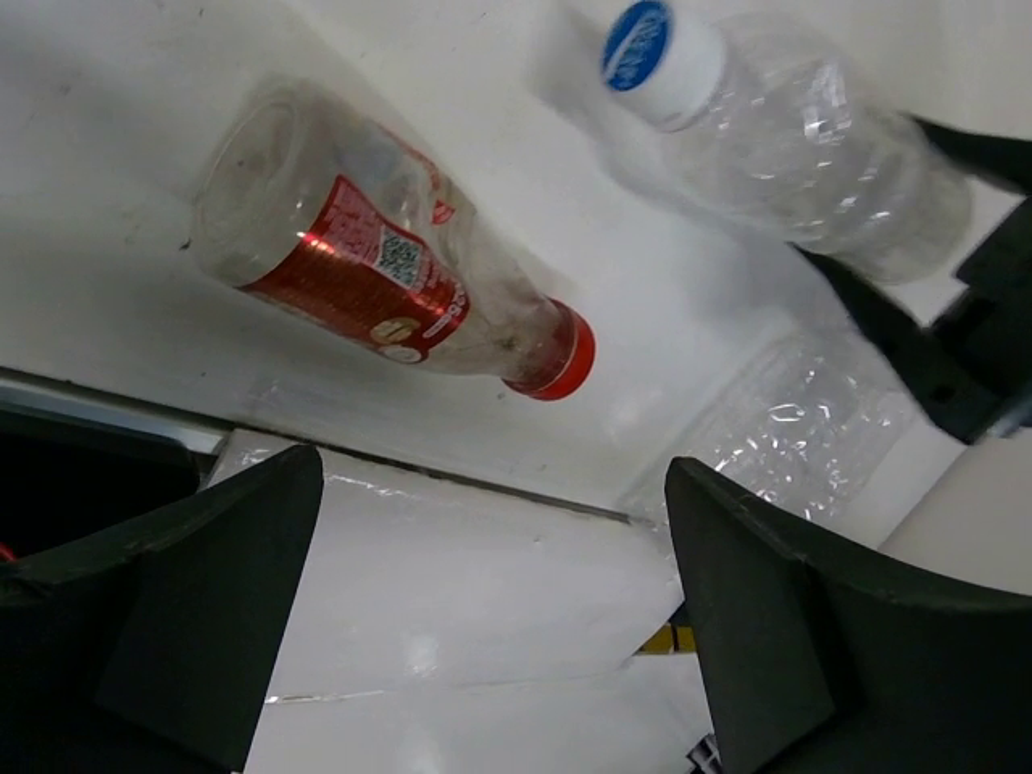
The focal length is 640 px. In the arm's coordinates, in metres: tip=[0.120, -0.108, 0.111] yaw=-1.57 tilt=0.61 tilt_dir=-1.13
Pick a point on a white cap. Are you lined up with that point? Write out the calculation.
White cap: pixel (665, 57)
Where the gripper would land if it went straight down: (384, 339)
Error right in the image ≈ 0.087 m
Error up in the image ≈ 0.074 m
Image right, in the arm's axes = (cos(yaw), sin(yaw)) = (cos(-1.57), sin(-1.57)) = (0.001, -1.000)
Image up, in the arm's axes = (-sin(yaw), cos(yaw)) = (1.000, 0.001)
Move = error right · image right + error up · image up = 0.087 · (0.001, -1.000) + 0.074 · (1.000, 0.001) = (0.074, -0.087) m
Target = tip + move = (0.120, -0.108) + (0.074, -0.087) = (0.194, -0.195) m
Length of the move = √(0.074² + (-0.087)²) = 0.114 m
Lined up (within 0.02 m)? 0.114 ≥ 0.02, so no
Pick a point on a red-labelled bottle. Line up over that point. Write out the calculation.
Red-labelled bottle: pixel (324, 218)
Where the gripper would land if it went straight down: (384, 339)
Error right in the image ≈ -0.012 m
Error up in the image ≈ 0.042 m
Image right, in the arm's axes = (cos(yaw), sin(yaw)) = (cos(-1.57), sin(-1.57)) = (0.001, -1.000)
Image up, in the arm's axes = (-sin(yaw), cos(yaw)) = (1.000, 0.001)
Move = error right · image right + error up · image up = -0.012 · (0.001, -1.000) + 0.042 · (1.000, 0.001) = (0.042, 0.012) m
Target = tip + move = (0.120, -0.108) + (0.042, 0.012) = (0.162, -0.096) m
Length of the move = √(0.042² + 0.012²) = 0.044 m
Already lined up (within 0.02 m)? 0.044 ≥ 0.02, so no
